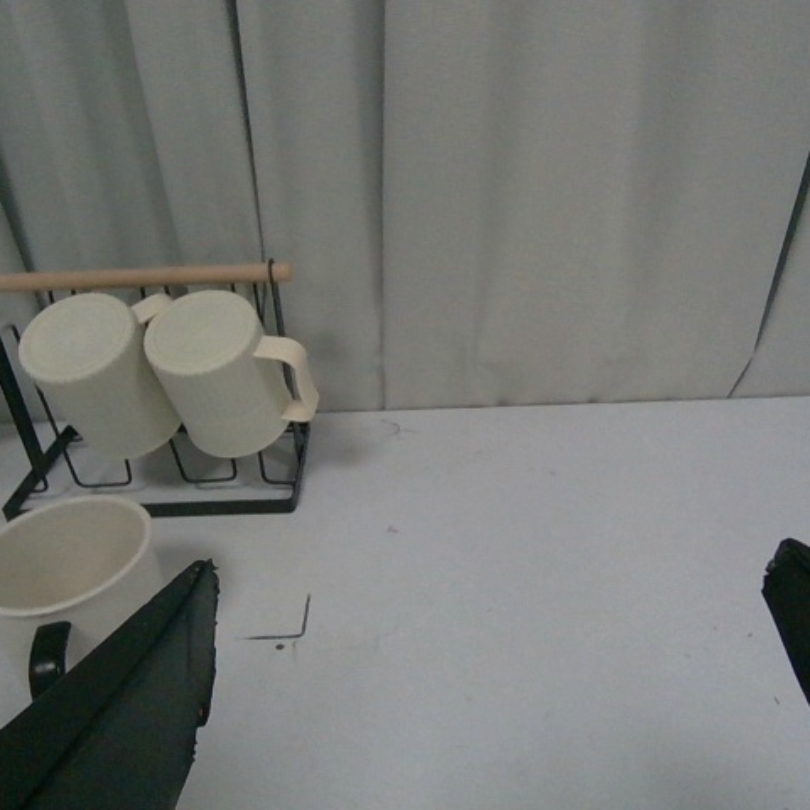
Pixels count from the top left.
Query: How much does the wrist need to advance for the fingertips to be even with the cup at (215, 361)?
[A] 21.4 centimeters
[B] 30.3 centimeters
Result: [B] 30.3 centimeters
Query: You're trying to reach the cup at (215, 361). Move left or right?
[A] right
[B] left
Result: [B] left
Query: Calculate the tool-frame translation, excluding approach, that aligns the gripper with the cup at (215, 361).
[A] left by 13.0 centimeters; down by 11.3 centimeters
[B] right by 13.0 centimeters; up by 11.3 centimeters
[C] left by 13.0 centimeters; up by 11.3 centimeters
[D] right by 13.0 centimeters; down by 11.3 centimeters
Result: [A] left by 13.0 centimeters; down by 11.3 centimeters
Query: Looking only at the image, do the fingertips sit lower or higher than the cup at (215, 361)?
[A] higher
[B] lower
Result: [B] lower
